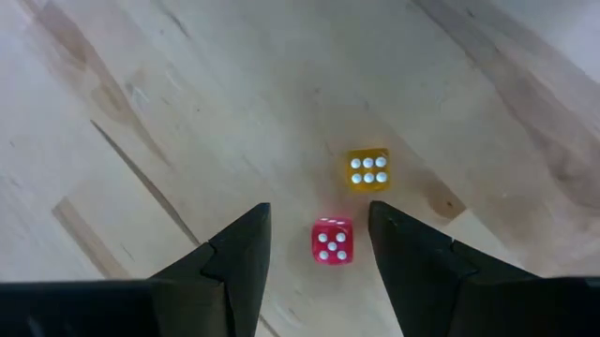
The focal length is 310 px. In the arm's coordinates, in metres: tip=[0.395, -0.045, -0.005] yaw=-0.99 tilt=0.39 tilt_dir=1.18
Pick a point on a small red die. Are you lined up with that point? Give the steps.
Small red die: at (333, 242)
Going straight down, the gripper lands at: (328, 218)
Offset right in the image ≈ 0.002 m
Offset up in the image ≈ -0.006 m
Image right, in the arm's axes = (cos(yaw), sin(yaw)) = (cos(-0.99), sin(-0.99)) = (0.549, -0.836)
Image up, in the arm's axes = (-sin(yaw), cos(yaw)) = (0.836, 0.549)
Move = offset right × image right + offset up × image up = 0.002 × (0.549, -0.836) + (-0.006) × (0.836, 0.549) = (-0.004, -0.005) m
Goal = tip + move = (0.395, -0.045) + (-0.004, -0.005) = (0.391, -0.050) m
Length of the move = √((-0.004)² + (-0.005)²) = 0.006 m
Lined up (within 0.02 m)? 0.006 < 0.02, so yes
